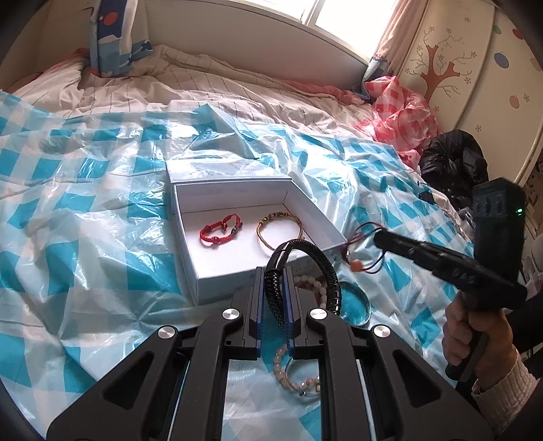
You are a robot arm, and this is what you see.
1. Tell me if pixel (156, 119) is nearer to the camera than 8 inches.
Nope
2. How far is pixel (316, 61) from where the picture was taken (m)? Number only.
0.927
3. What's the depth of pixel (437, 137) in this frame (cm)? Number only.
75.9
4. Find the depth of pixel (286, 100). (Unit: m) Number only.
0.753
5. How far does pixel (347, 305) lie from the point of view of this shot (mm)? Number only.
241
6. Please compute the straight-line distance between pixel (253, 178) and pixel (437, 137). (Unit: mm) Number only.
1074
